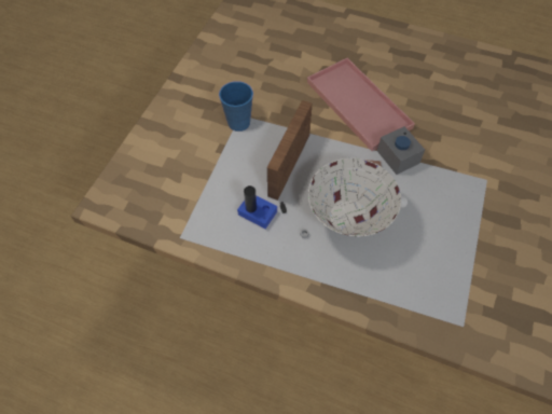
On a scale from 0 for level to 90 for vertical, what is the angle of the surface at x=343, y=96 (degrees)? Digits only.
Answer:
0
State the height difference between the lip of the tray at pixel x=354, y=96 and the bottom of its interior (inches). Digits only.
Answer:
0.6
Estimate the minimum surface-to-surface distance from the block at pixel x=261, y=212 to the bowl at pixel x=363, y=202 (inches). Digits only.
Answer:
3.1
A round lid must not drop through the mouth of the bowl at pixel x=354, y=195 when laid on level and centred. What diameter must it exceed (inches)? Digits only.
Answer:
6.7
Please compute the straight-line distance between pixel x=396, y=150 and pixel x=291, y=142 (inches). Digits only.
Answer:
8.9
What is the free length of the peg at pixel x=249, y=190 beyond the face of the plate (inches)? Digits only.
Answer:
2.4
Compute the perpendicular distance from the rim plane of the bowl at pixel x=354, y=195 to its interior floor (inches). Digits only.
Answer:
3.1
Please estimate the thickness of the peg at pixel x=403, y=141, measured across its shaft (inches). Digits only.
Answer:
1.2
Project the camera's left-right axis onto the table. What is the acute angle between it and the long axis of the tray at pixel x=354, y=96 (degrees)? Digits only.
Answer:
57
